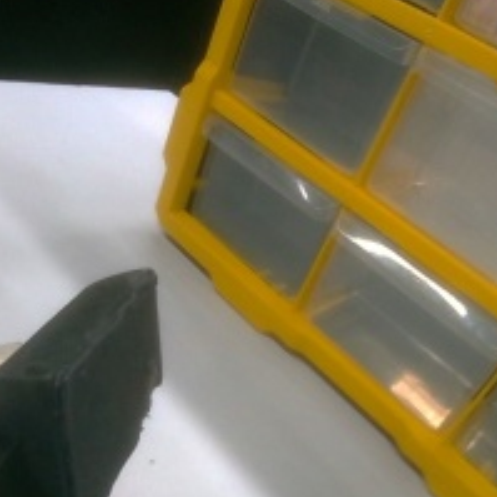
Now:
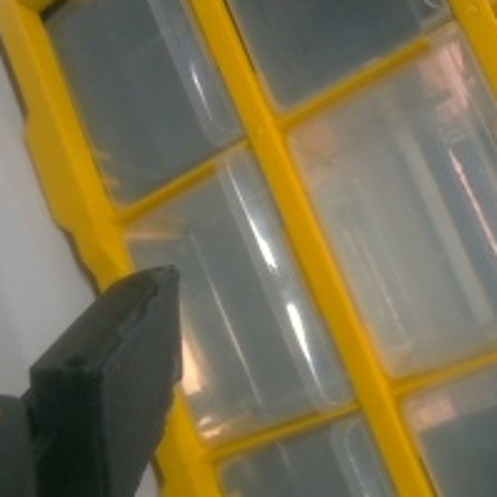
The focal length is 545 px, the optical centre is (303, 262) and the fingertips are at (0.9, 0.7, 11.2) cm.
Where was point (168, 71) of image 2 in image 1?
[273, 195]
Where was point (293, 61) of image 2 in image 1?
[348, 132]
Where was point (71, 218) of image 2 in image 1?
[267, 323]
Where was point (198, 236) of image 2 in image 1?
[359, 290]
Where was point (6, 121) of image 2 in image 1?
[200, 285]
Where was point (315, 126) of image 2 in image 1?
[386, 163]
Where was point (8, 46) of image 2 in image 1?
[179, 240]
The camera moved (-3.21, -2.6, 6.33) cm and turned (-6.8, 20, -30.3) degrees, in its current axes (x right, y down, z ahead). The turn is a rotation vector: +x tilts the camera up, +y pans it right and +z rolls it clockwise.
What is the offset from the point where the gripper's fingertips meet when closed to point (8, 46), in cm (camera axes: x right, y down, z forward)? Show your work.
Match in image 1: (179, 240)
Lens distortion: small
With the camera's turn undone = (179, 240) rotated by (6.8, -20, 30.3) degrees = (10, 43)
Parallax in y = 43 - 46 = -3 px, too small to triangulate
Depth ≈ 26.8 cm
Right of the camera ≈ -14.7 cm
Down from the camera ≈ -10.8 cm
Offset = (right, down, depth) - fingertips = (-14.7, -10.8, 26.8) - (0.9, 0.7, 11.2) = (-15.6, -11.5, 15.6) cm
Between the fingers? no
